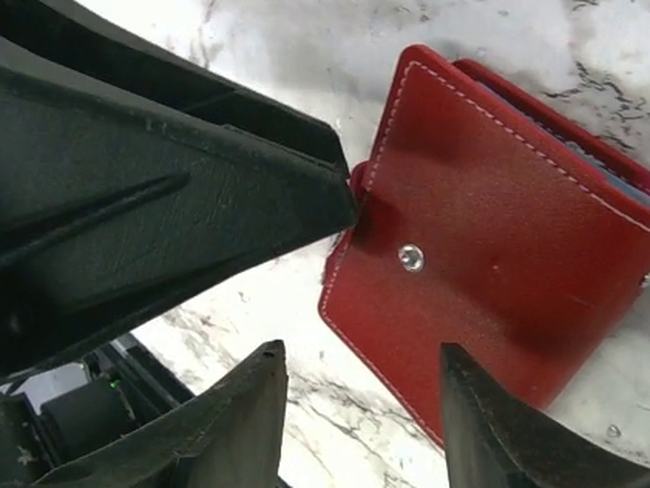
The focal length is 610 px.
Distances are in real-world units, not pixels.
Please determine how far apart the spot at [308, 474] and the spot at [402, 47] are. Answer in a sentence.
The spot at [308, 474] and the spot at [402, 47] sit about 23.1 cm from each other.
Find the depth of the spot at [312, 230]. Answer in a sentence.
The distance between the lens and the spot at [312, 230] is 13.5 cm.
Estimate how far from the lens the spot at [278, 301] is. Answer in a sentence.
The spot at [278, 301] lies at roughly 28.2 cm from the camera.
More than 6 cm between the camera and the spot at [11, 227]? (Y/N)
Y.
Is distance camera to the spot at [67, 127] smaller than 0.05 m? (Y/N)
N.
